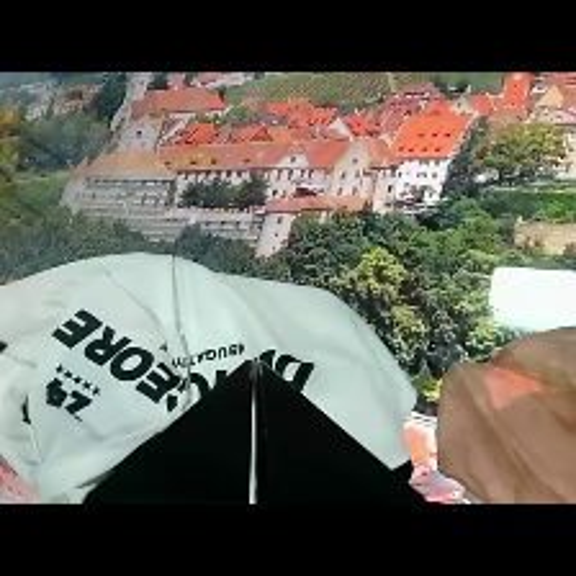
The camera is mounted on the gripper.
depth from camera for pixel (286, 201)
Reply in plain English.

It's about 616 millimetres away.

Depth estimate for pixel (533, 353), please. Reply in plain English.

Depth: 455 millimetres.

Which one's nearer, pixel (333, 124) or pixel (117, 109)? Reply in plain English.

Should be pixel (333, 124).

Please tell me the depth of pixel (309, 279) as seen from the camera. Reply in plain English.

Roughly 571 millimetres.

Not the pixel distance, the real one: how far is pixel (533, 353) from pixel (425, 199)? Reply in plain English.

~175 millimetres

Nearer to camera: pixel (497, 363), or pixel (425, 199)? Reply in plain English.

Pixel (497, 363) is the nearer one.

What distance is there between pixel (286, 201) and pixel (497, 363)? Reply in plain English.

It's about 269 millimetres.

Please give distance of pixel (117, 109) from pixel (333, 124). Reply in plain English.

roughly 324 millimetres

